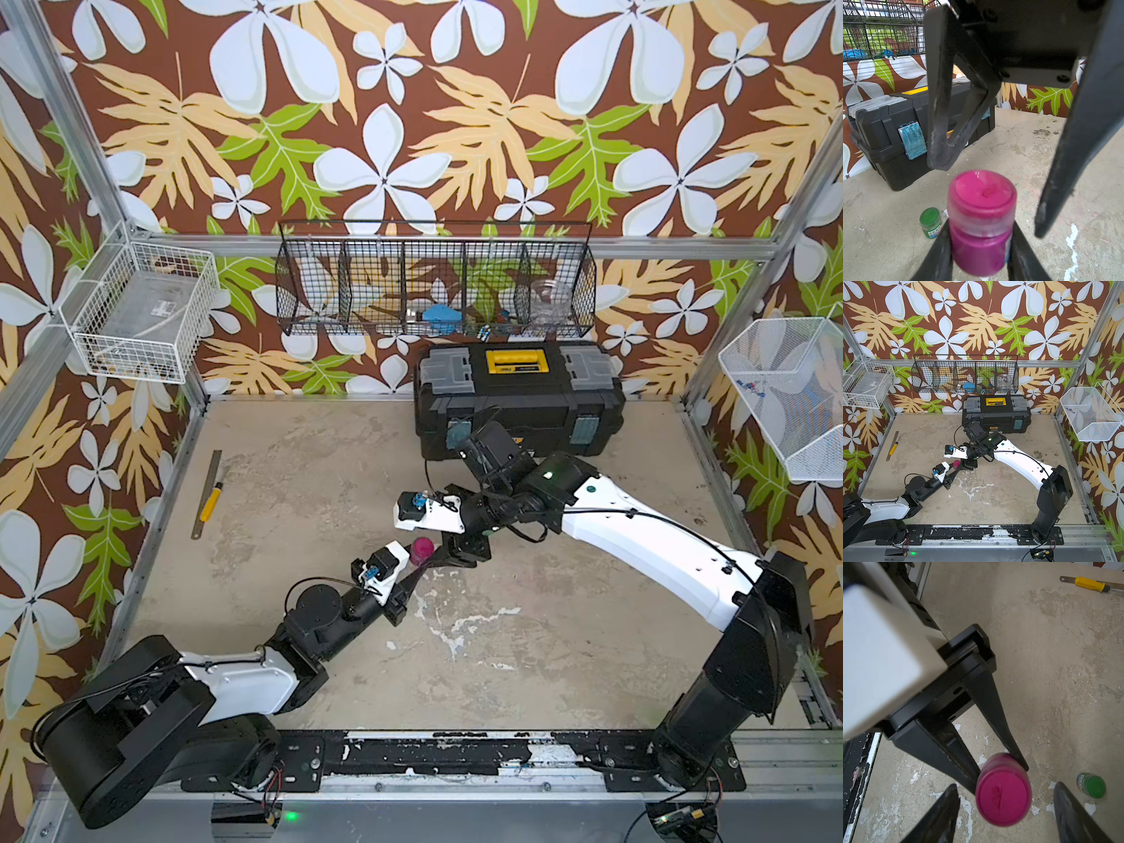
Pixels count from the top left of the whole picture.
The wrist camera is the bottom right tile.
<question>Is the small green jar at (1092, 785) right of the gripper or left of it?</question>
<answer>Right</answer>
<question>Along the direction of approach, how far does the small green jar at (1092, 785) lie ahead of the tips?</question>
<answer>Approximately 112 mm</answer>
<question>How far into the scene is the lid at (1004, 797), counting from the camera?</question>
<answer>Approximately 90 mm</answer>
